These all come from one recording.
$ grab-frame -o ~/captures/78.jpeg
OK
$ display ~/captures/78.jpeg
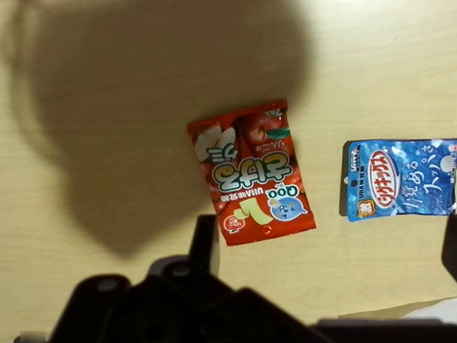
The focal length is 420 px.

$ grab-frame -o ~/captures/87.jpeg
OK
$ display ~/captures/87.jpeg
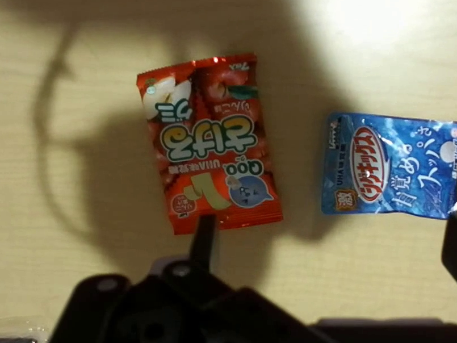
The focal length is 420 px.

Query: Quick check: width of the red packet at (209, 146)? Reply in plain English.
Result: The red packet at (209, 146) is approximately 9.4 centimetres in width.
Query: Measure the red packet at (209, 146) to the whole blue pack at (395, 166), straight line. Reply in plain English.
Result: The segment joining the red packet at (209, 146) and the whole blue pack at (395, 166) has a length of 15.8 centimetres.
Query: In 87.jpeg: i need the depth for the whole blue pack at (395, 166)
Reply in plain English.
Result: Looking through the camera, the whole blue pack at (395, 166) is about 35.4 centimetres away.
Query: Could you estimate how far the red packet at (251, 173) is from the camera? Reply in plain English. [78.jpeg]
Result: Measured from the camera, the red packet at (251, 173) is 41.7 centimetres away.
